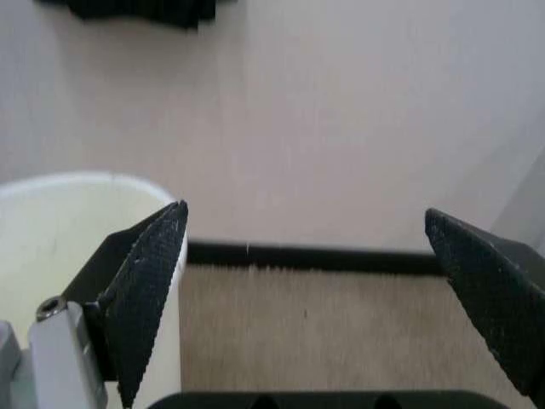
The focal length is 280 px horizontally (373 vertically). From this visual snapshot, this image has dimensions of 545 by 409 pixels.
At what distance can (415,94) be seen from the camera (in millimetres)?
537

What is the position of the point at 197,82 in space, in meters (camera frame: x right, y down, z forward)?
(-0.138, -0.178, 0.531)

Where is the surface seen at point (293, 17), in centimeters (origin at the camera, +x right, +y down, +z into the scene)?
(4.3, -25.2, 49.2)

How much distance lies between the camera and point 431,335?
55.8 cm

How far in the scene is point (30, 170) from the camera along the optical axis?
588mm

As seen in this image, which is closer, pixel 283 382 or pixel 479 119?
pixel 283 382

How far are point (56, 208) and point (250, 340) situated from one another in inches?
13.78

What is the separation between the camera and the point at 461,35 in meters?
0.499

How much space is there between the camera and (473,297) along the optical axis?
9.2cm

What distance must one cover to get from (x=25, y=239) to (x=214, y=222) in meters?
0.352

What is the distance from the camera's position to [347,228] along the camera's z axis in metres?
0.645

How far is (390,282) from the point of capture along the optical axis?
25.97 inches

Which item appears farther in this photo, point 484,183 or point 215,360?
point 484,183

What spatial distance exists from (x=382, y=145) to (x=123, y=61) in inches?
20.50

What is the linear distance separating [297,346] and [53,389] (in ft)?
1.672

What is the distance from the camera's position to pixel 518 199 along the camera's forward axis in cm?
61.5

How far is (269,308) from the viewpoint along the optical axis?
0.584m

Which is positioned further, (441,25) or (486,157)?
(486,157)

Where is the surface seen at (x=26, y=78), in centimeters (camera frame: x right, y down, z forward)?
(-46.0, -18.2, 52.5)

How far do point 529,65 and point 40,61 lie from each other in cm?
91.2

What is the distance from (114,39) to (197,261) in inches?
14.87
